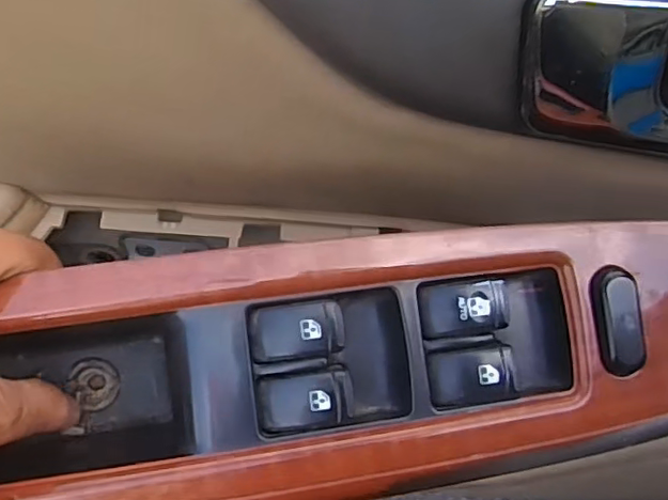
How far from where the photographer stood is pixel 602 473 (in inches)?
16.43

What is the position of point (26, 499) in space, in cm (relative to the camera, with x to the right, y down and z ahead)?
(-9.0, 7.4, 18.5)

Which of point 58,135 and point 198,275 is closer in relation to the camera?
point 198,275

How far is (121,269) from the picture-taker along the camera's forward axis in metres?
0.192

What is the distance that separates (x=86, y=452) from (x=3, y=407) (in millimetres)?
54

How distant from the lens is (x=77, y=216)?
31.1 centimetres

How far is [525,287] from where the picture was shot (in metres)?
0.215

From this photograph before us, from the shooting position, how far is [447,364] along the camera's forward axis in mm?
205

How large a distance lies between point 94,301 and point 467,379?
0.120 metres

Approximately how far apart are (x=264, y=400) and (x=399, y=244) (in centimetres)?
6.6

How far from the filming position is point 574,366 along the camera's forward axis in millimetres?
205

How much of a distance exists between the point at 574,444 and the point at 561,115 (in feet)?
0.350

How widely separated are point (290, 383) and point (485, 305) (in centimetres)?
6.8

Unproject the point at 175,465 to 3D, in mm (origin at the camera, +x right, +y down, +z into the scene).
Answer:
(-48, 66, 190)

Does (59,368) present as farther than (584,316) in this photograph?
Yes

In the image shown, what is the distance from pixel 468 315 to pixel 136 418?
0.426ft

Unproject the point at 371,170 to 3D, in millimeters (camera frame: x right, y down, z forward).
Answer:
(15, -31, 246)

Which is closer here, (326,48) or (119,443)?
(326,48)

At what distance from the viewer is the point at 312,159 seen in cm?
24.2

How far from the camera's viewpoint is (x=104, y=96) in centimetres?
22.0

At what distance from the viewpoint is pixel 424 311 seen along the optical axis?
206 millimetres
